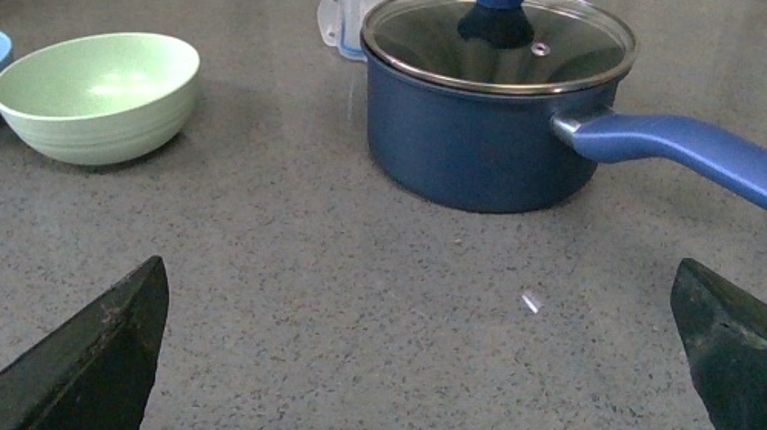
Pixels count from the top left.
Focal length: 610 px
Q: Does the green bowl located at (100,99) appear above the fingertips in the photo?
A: Yes.
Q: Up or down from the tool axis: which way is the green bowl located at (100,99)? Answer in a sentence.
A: It's down in the gripper's frame.
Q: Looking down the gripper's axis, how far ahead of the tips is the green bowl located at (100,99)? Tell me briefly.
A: Around 35.1 cm forward.
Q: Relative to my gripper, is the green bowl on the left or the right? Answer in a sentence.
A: For the green bowl, it's left.
